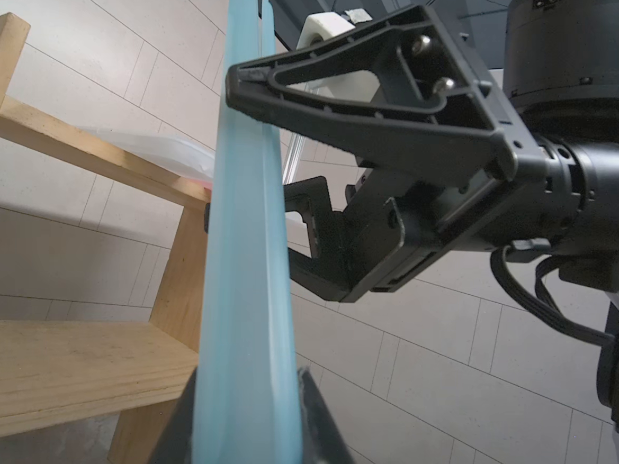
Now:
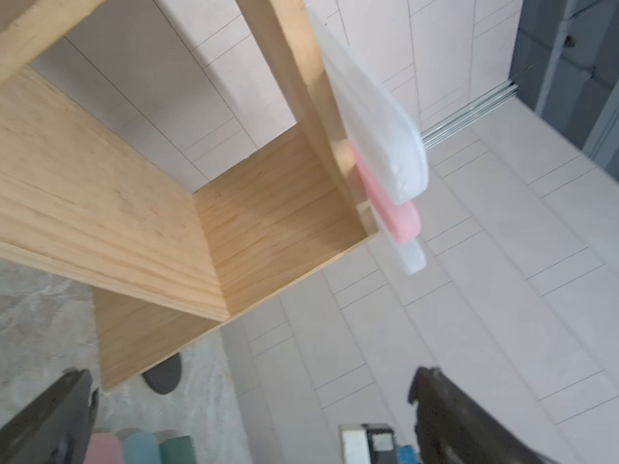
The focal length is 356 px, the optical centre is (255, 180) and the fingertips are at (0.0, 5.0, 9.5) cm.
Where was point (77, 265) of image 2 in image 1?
[62, 406]
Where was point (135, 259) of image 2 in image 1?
[114, 381]
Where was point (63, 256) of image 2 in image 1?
[46, 406]
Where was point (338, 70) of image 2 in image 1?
[131, 145]
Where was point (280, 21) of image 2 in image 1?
[81, 148]
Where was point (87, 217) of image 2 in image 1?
[54, 377]
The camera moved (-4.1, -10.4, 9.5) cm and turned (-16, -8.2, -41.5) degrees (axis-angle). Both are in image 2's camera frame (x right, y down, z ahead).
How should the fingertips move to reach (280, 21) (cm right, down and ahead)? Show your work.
Match in image 1: (81, 148)
Lens distortion: small, but non-square pixels can throw off triangulation
Depth by eye: about 17.4 cm
Right of the camera: about 1.2 cm
Down from the camera: about -7.3 cm
From the fingertips = (right, down, depth) - fingertips = (1.2, -7.3, 17.4) - (0.0, 5.0, 9.5) = (1.2, -12.3, 7.9) cm
Between the fingers? no
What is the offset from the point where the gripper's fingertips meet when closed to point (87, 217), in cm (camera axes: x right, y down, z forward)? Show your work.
Match in image 1: (54, 377)
Lens distortion: small, but non-square pixels can throw off triangulation
Depth by eye: about 30.5 cm
Right of the camera: about -14.4 cm
Down from the camera: about 2.9 cm
From the fingertips = (right, down, depth) - fingertips = (-14.4, 2.9, 30.5) - (0.0, 5.0, 9.5) = (-14.4, -2.1, 21.0) cm
Between the fingers? no
